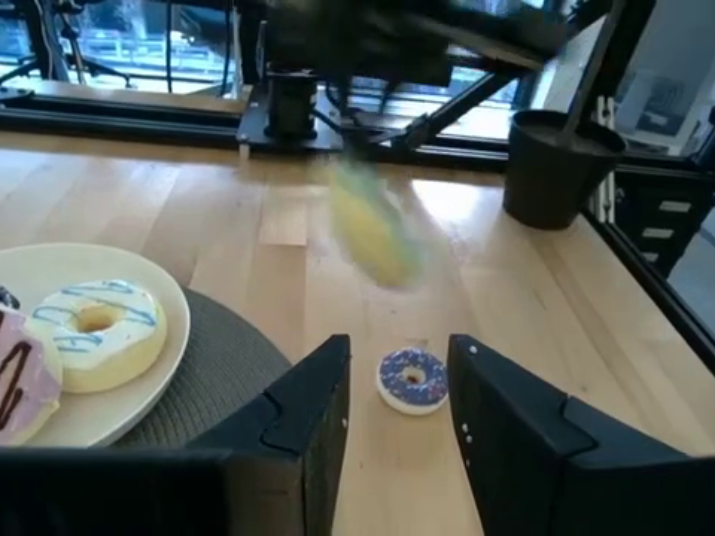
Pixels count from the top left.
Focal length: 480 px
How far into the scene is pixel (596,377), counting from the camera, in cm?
Roughly 36.0 cm.
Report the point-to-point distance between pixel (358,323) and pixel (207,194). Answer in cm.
Straight line: 22.6 cm.
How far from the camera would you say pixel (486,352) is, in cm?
Maybe 9.4 cm.
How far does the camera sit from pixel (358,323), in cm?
Around 37.4 cm.
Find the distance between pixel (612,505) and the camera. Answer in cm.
Its depth is about 5.0 cm.
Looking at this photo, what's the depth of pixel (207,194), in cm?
Close to 49.2 cm.
